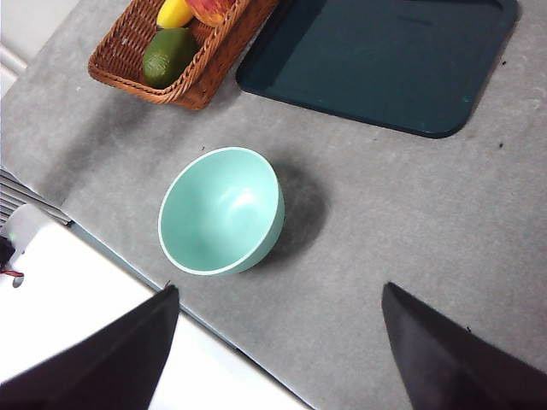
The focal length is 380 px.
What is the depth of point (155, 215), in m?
0.43
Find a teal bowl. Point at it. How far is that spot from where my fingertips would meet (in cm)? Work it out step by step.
Where the fingertips would meet: pixel (283, 296), depth: about 12.3 cm
Teal bowl: pixel (223, 208), depth: about 39.1 cm
Forward = object depth - fingertip depth = 39.1 - 12.3 = 26.8 cm
Right of the fingertips: about -5.9 cm
Down from the fingertips: about -2.5 cm
Straight-line distance = sqrt(forward^2 + right^2 + down^2) = sqrt(26.8^2 + (-5.9)^2 + (-2.5)^2) = 27.6 cm
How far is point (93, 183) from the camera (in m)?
0.50
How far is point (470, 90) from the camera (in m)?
0.34
